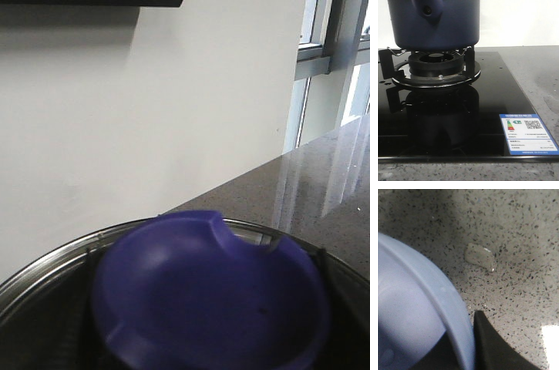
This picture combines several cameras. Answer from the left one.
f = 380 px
Give the distance from the end effector fingertips to the big blue knob at column 210, row 300.

2.7 centimetres.

